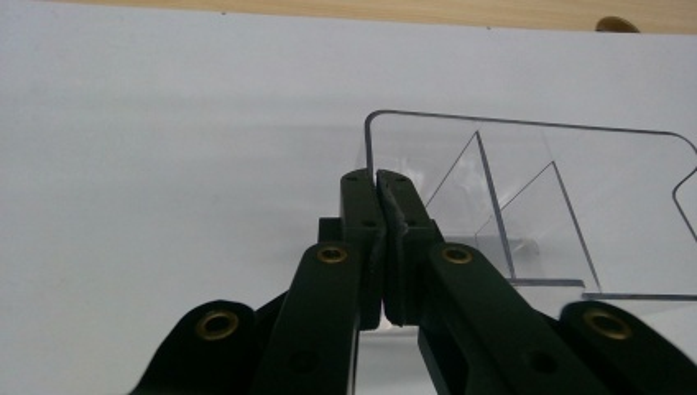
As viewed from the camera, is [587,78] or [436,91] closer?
[436,91]

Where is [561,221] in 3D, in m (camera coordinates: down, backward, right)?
(0.016, -0.238, 0.143)

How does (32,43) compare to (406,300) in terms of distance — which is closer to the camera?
(406,300)

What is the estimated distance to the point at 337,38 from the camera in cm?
25.5

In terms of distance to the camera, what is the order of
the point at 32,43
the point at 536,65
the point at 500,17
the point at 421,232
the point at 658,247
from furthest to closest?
the point at 500,17, the point at 536,65, the point at 658,247, the point at 32,43, the point at 421,232

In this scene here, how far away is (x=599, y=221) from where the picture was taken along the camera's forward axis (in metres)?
0.243

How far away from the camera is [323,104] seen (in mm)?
238

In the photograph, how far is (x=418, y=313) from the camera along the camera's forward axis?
0.084 m

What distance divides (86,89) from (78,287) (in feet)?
0.392

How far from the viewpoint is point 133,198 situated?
0.203 meters

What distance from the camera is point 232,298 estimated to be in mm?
196

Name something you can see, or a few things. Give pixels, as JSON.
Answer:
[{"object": "box", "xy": [558, 198]}]

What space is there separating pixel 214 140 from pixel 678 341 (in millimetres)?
320

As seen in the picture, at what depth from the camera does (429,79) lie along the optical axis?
256mm

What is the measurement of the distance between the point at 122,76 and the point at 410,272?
0.756 ft

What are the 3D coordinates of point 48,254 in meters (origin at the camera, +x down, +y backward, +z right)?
(0.030, -0.189, -0.160)

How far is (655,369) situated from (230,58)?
0.253 metres

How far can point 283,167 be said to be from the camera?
0.728 ft
